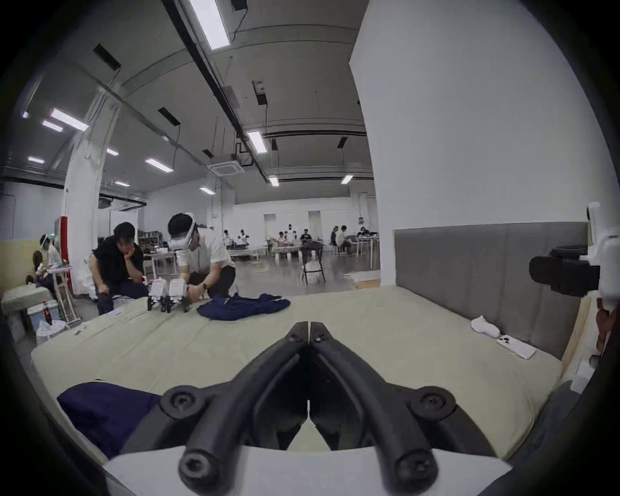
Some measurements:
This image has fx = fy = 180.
1. depth from camera for point 406,139
Depth: 97.7 cm.
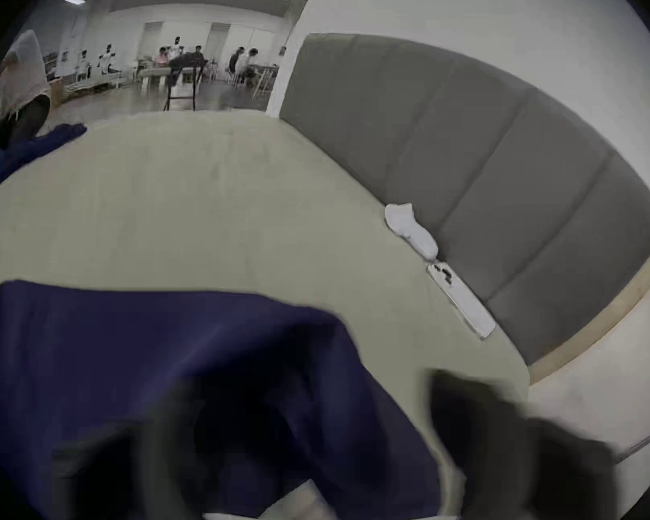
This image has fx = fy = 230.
2. depth from camera for point 362,215
Depth: 41.4 cm.
